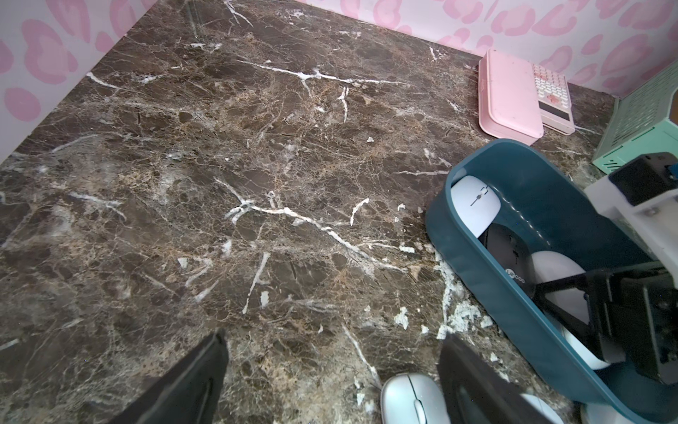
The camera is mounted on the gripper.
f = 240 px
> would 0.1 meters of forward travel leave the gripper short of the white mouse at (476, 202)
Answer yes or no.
Yes
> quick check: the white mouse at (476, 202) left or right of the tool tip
Right
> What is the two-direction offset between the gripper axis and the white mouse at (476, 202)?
Right: 0.170 meters and down: 0.028 meters
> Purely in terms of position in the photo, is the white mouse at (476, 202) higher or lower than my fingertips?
Higher
